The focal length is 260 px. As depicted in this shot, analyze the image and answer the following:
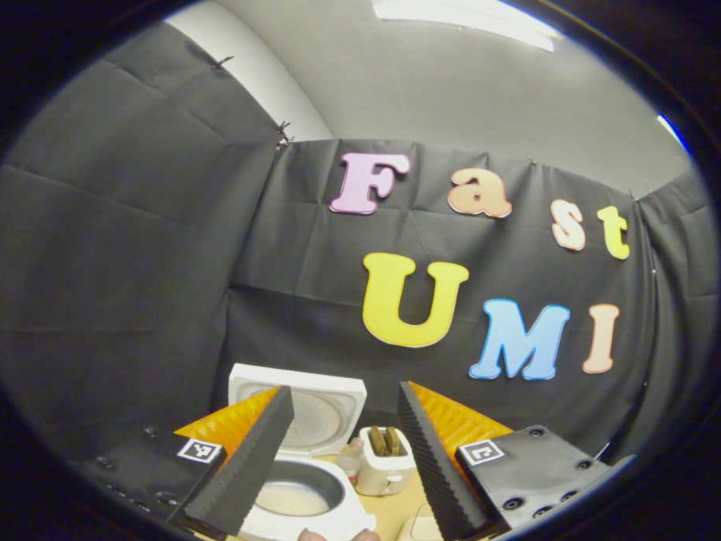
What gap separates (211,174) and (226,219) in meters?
0.23

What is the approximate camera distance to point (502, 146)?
2.33 metres

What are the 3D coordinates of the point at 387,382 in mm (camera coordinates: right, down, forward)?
(98, 431, 771)

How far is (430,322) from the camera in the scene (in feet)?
2.62

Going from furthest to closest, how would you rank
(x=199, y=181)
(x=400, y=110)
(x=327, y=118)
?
(x=327, y=118) > (x=400, y=110) > (x=199, y=181)

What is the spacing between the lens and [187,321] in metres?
0.73

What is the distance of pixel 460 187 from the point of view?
0.94m

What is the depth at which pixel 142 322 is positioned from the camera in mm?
541

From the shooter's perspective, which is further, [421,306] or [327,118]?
[327,118]

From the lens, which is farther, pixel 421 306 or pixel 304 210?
pixel 304 210

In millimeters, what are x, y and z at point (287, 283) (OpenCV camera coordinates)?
(-278, 53, 924)

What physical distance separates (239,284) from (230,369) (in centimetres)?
41.0

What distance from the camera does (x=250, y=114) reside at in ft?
3.05

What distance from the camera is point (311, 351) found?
0.83 metres

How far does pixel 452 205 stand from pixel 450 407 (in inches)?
37.64

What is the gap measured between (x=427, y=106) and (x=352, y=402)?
301.8cm

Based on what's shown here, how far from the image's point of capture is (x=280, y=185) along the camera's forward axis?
1.13 m

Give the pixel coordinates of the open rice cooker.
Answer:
(300,501)
